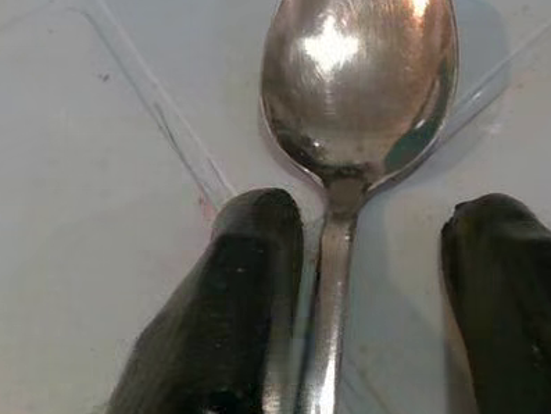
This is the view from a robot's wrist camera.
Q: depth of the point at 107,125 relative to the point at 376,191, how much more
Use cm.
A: 2.1 cm.
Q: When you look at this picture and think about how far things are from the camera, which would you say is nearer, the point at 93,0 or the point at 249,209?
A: The point at 249,209.
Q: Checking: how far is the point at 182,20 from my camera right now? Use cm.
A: 15.0 cm.
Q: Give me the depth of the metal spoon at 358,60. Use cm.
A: 11.5 cm.
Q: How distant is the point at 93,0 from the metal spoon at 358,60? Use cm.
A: 8.8 cm.
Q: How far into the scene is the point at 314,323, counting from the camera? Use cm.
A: 9.8 cm.
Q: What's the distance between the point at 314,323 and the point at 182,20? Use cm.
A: 9.3 cm.
